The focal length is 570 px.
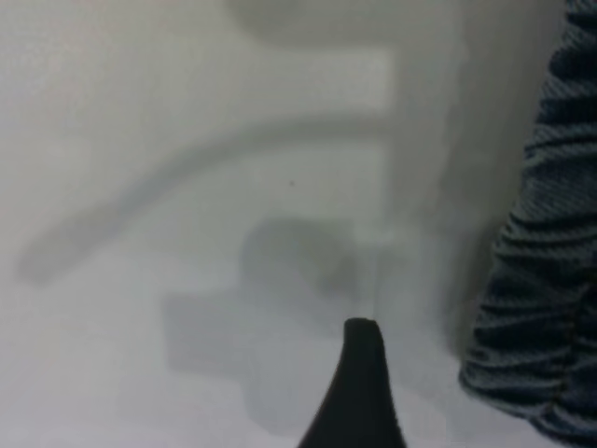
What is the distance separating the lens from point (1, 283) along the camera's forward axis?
14.4 cm
